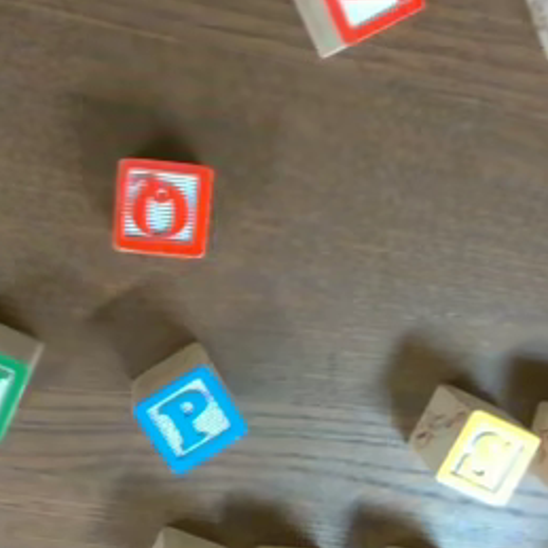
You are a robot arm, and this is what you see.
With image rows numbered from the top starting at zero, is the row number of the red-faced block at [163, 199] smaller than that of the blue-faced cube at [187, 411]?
Yes.
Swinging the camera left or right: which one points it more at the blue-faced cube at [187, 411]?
Left.
